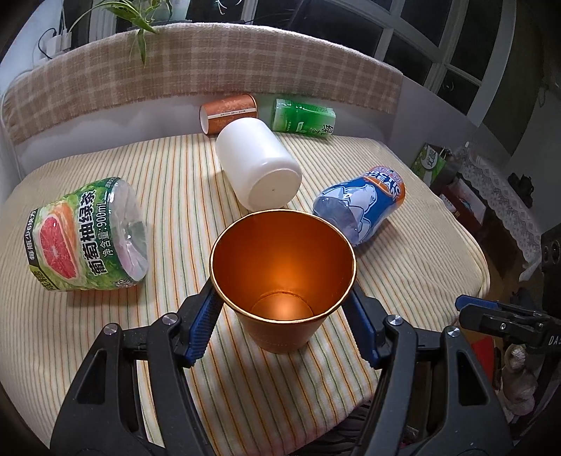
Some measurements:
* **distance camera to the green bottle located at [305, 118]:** 356 mm
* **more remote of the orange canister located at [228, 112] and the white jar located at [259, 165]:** The orange canister
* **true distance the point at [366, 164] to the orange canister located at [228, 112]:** 260 mm
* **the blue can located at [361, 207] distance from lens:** 181 mm
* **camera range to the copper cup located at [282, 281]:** 143 mm
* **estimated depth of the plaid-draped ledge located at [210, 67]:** 274 mm
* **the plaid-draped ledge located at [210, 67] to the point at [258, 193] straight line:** 257 mm
